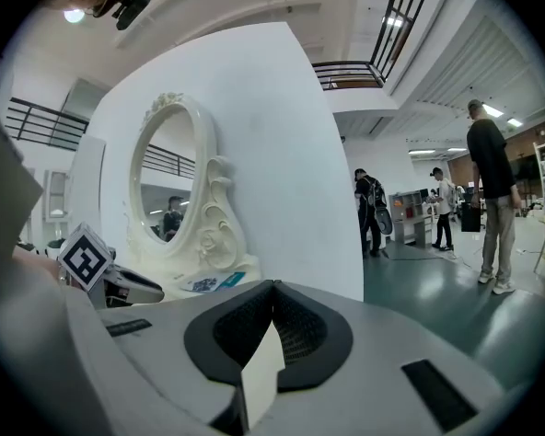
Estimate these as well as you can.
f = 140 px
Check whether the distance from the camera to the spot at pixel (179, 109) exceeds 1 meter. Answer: no
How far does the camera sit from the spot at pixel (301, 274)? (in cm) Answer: ~36.8 centimeters
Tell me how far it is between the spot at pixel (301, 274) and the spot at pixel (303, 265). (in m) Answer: ~0.028 meters
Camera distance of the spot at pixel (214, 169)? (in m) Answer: ~0.356 meters
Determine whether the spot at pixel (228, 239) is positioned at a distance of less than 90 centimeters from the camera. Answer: yes
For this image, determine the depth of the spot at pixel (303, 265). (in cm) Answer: ~36.7 centimeters
